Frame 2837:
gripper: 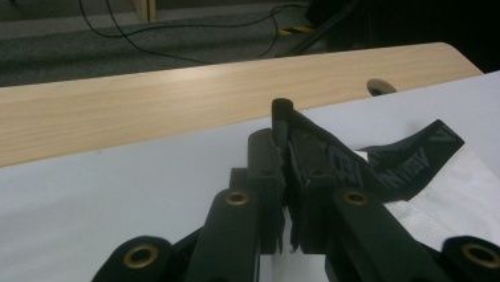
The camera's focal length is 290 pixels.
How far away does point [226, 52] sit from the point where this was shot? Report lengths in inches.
53.2 inches

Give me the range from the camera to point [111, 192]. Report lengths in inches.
8.2 inches

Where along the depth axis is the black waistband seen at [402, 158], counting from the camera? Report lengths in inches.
10.7 inches

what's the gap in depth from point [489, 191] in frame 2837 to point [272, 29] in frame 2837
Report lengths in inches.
48.7 inches

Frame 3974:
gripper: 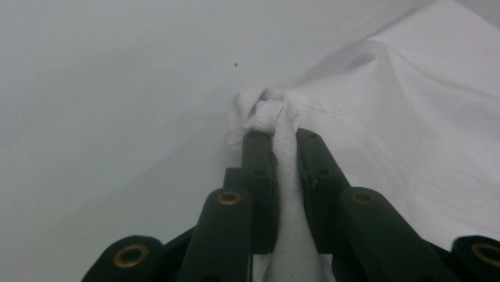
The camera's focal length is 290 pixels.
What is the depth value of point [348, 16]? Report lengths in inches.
7.3 inches

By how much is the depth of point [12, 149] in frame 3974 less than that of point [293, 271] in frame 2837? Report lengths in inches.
3.8 inches

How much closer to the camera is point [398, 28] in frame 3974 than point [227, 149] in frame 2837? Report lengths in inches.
2.6 inches

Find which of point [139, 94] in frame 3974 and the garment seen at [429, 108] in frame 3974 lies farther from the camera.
The garment seen at [429, 108] in frame 3974

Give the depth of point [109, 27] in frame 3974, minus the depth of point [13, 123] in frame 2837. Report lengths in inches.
-3.9 inches

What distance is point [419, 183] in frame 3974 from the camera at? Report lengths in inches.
5.0 inches

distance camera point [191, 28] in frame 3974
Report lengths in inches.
6.1 inches

